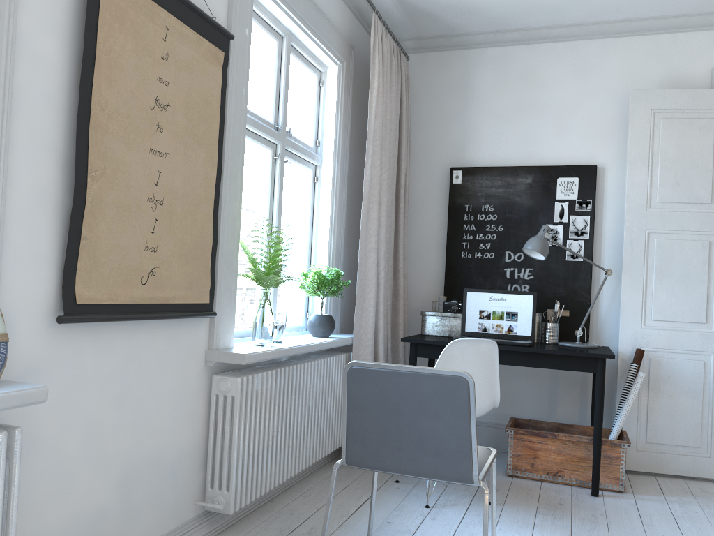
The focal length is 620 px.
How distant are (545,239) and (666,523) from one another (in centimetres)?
160

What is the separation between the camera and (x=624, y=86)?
3982 mm

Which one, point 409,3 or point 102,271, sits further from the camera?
point 409,3

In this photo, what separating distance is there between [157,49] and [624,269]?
2.97 meters

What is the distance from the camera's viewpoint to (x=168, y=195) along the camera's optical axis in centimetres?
214

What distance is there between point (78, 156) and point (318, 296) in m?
2.05

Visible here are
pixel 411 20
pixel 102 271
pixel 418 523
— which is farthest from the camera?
pixel 411 20

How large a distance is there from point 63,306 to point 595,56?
144 inches

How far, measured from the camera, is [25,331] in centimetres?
166

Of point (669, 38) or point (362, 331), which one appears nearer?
point (362, 331)

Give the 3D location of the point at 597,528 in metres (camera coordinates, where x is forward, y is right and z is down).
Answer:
(2.81, 1.09, 1.13)

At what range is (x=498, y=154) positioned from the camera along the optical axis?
423 centimetres

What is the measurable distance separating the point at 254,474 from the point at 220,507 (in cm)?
23

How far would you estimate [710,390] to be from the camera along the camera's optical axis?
3.68 metres

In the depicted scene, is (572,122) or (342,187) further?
(572,122)

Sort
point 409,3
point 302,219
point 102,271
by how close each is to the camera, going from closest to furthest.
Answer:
point 102,271 < point 302,219 < point 409,3

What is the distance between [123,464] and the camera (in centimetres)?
205

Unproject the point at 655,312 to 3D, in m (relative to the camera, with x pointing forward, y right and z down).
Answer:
(3.74, 1.81, 0.20)

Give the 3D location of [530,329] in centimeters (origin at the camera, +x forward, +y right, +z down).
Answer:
(375, 106, 30)

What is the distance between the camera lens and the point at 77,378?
1.84 meters

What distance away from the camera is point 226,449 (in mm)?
2464

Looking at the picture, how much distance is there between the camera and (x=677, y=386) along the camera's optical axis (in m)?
3.71

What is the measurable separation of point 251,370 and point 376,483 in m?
0.71
